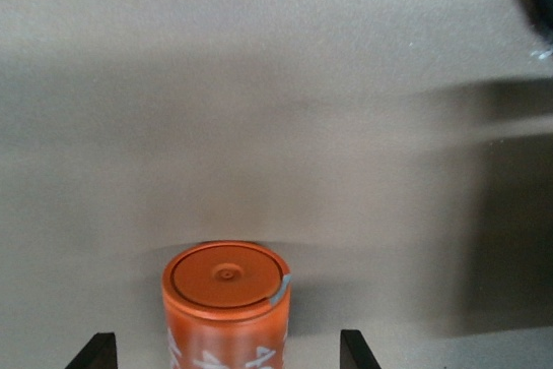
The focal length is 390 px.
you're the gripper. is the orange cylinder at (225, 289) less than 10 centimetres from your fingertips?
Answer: yep
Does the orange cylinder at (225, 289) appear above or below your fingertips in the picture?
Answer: above
